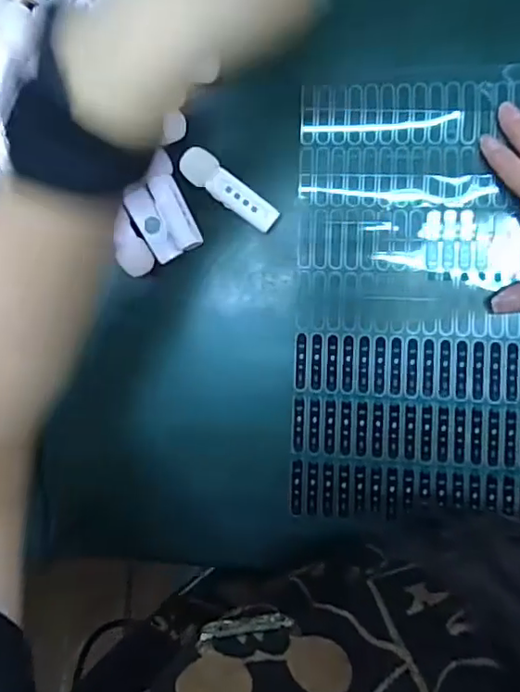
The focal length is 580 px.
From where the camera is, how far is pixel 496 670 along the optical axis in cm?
18.0

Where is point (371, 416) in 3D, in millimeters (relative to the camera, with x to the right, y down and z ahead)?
(63, 38, 342)

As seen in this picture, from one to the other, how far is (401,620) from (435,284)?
174 millimetres

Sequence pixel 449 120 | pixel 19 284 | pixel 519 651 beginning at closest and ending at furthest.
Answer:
1. pixel 519 651
2. pixel 19 284
3. pixel 449 120

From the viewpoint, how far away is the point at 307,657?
0.708ft

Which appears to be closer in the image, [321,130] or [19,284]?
[19,284]

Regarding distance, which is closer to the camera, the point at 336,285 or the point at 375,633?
the point at 375,633

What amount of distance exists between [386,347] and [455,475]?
80mm

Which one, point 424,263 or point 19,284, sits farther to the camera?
point 424,263

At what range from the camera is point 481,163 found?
0.317 metres

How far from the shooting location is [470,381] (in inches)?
13.19

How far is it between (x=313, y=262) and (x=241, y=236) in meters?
0.045

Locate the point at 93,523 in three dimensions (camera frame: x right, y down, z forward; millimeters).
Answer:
(-100, 104, 353)

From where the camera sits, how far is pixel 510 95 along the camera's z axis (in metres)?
0.313

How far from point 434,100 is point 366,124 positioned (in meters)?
0.039

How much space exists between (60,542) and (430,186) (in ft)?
0.970

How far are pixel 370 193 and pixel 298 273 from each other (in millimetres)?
62

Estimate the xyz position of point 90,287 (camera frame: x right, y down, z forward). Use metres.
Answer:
(-0.069, -0.025, 0.230)

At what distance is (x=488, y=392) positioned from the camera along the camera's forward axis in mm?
335

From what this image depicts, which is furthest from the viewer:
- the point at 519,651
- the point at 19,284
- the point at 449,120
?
the point at 449,120

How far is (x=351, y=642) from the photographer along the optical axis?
226 mm

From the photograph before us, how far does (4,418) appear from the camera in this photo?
22.9 centimetres

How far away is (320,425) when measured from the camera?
13.57 inches
